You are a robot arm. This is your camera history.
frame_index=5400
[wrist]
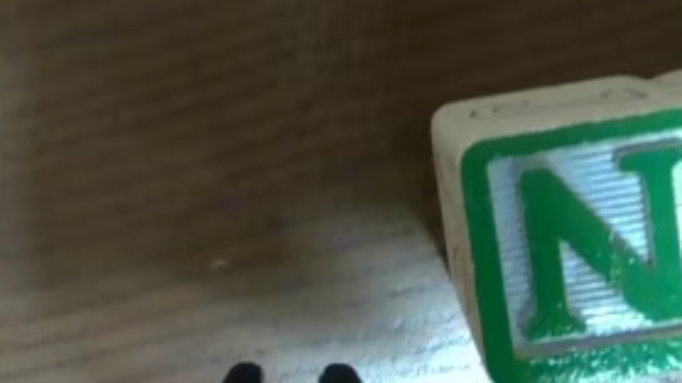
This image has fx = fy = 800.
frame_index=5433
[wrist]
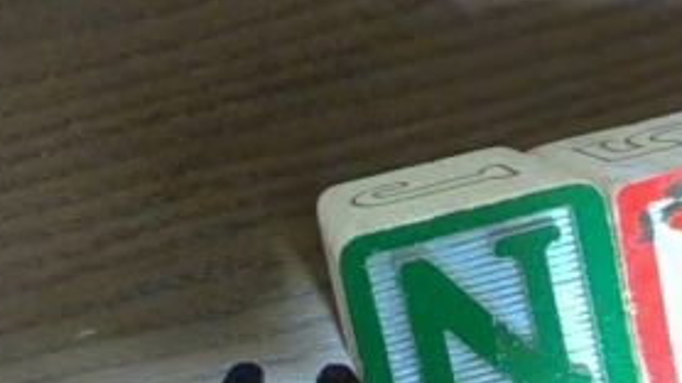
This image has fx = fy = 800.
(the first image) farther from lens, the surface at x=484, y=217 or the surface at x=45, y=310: The surface at x=45, y=310
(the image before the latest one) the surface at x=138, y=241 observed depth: 0.119m
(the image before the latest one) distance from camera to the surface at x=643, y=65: 0.113m
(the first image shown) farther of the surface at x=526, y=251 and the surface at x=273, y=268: The surface at x=273, y=268
